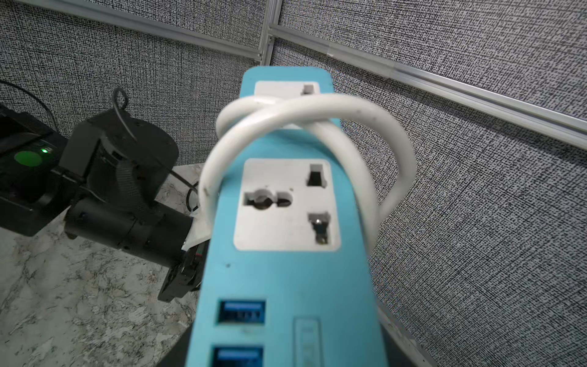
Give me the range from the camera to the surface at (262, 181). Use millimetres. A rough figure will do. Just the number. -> 78
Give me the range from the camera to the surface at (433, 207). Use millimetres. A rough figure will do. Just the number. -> 460
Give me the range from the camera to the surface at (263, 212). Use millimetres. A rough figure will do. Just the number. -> 72
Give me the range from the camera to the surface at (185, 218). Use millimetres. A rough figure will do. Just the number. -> 246
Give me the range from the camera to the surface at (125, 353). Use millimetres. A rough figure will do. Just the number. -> 334
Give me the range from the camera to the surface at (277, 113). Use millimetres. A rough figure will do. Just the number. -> 70
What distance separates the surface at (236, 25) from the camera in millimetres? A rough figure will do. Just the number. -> 684
